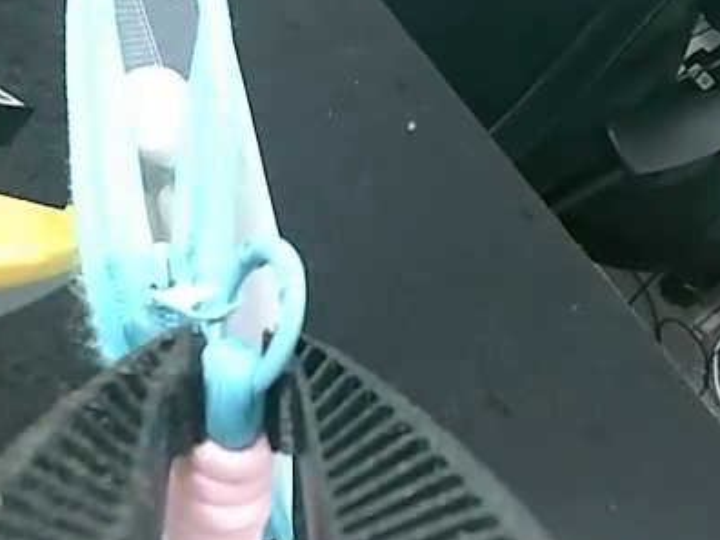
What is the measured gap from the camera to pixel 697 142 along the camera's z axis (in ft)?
2.679

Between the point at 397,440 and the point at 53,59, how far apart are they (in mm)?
323

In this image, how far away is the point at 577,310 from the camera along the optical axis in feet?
1.527

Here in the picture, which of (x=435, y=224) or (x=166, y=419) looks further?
(x=435, y=224)

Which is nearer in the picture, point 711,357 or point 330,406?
point 330,406

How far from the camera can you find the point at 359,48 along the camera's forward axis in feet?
1.573

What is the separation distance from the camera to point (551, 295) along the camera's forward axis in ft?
1.513

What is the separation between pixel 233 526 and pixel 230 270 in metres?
0.043

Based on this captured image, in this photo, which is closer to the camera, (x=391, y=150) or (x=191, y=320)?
(x=191, y=320)

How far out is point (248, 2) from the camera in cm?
45.0

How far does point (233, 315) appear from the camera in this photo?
0.144 meters

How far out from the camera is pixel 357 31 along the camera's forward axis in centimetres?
48.5

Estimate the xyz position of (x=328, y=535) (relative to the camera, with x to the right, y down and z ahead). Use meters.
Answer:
(-0.004, 0.029, 0.094)

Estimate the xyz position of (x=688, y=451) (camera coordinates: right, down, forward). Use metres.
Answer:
(0.170, 0.094, 0.456)

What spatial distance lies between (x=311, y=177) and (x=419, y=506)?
1.074 feet

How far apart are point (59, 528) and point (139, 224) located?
0.237 ft

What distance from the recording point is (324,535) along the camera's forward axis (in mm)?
95

